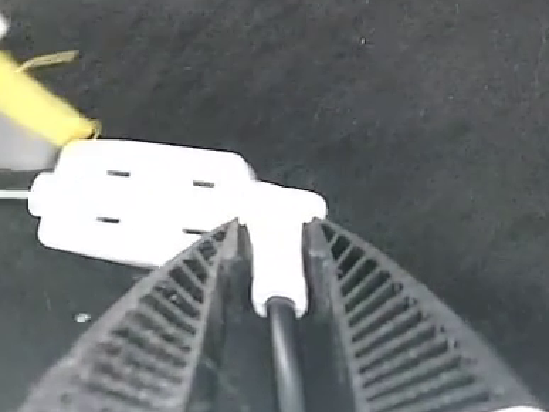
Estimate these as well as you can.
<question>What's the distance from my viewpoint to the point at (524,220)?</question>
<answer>Approx. 168 mm.</answer>
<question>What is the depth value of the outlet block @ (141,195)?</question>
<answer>Approx. 164 mm.</answer>
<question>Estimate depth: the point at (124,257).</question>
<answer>Approx. 164 mm.</answer>
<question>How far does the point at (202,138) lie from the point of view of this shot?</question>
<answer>Approx. 183 mm.</answer>
